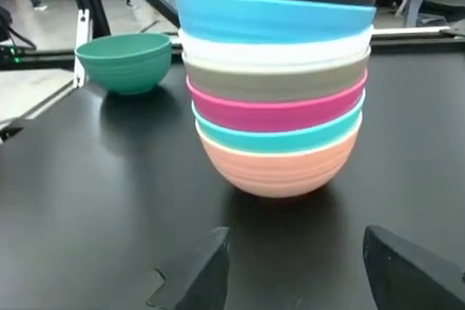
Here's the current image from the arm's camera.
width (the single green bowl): 13 centimeters
